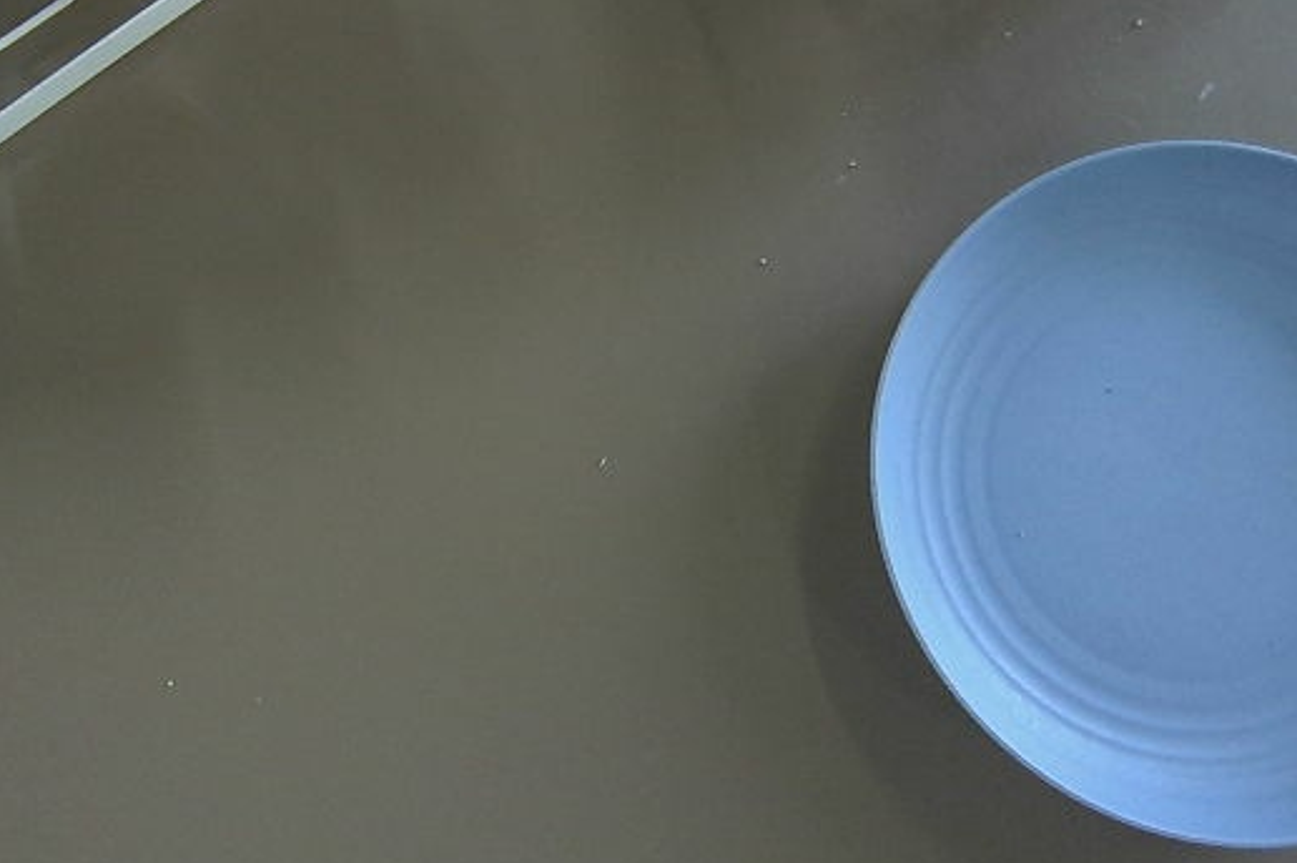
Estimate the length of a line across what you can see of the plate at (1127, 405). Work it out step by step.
Real size ≈ 21.6 cm
Edge pixels: (1127, 149), (1127, 821)
Size in pixels = 821 - 149 = 672 px
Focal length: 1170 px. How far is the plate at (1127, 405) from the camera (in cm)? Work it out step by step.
Depth = focal length · real size / size in pixels = 1170 · 21.6 / 672 = 37.6 cm
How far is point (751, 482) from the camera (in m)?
0.402
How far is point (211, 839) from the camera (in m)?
0.382
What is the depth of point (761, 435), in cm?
40.5
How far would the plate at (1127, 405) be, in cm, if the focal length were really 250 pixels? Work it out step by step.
Depth = focal length · real size / size in pixels = 250 · 21.6 / 672 = 8.0 cm
